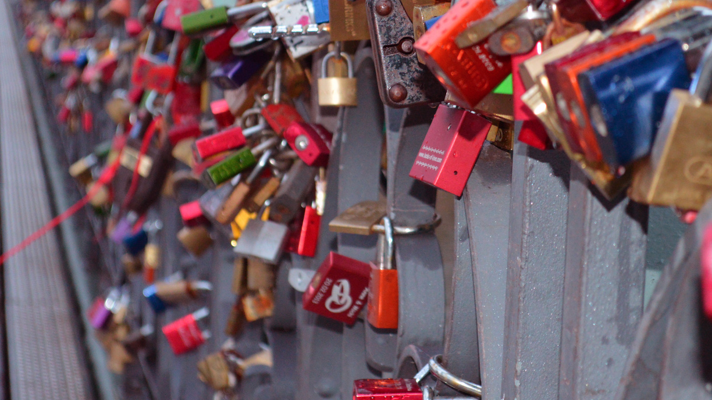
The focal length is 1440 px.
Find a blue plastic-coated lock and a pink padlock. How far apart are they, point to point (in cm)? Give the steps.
Blue plastic-coated lock: at (633, 98), depth ≈ 45.7 cm
Pink padlock: at (450, 148), depth ≈ 65.9 cm
Difference across the image ≈ 5.4 cm
Depth difference = 65.9 - 45.7 = 20.2 cm
Distance = √(difference across the image² + depth difference²) = √(5.4² + 20.2²) = 20.9 cm
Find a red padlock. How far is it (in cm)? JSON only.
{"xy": [573, 90], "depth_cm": 45.9}
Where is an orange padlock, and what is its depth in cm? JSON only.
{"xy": [384, 282], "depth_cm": 78.0}
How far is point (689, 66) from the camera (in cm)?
46.8
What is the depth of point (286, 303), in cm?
100.4
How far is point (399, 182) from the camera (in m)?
0.777
